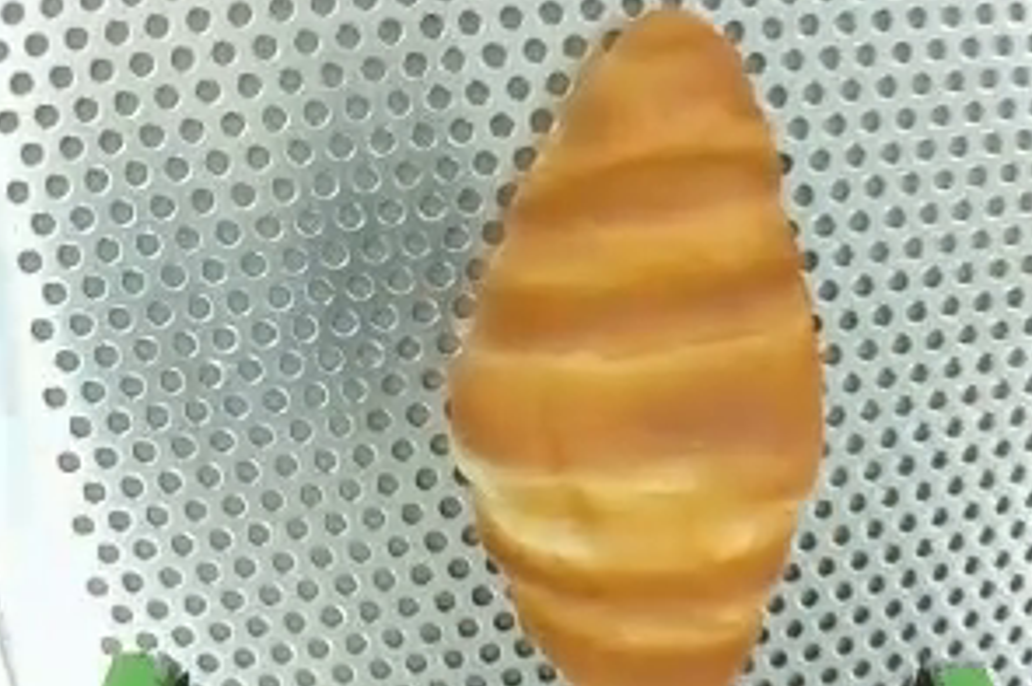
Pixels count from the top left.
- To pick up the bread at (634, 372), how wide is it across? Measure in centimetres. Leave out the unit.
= 6.6
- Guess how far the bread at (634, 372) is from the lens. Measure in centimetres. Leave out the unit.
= 21.5
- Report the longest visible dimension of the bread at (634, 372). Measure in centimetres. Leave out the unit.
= 11.4
